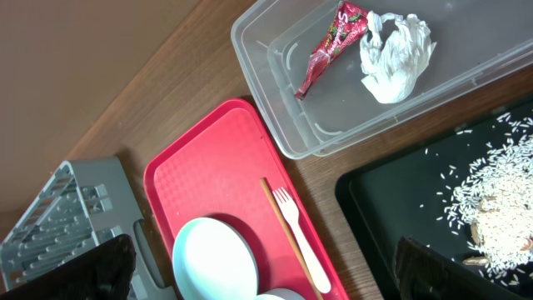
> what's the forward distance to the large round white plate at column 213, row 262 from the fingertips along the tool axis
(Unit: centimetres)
About 27.9 cm.
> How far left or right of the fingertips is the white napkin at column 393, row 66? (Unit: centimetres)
14.2 cm right, approximately.
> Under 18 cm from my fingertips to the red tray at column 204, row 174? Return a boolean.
false
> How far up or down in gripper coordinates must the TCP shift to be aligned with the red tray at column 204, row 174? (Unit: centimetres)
Shift 17.2 cm down.
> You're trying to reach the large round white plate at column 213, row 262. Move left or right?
Hmm, left.
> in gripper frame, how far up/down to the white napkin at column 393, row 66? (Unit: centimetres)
Shift 3.1 cm up.
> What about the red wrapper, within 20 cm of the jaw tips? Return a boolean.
false
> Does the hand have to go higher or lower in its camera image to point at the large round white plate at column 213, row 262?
Down from the camera's view.
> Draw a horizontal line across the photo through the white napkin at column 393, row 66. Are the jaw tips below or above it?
The jaw tips appear below the white napkin at column 393, row 66 in the photo.
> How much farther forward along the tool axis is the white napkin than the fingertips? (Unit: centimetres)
23.9 cm forward.
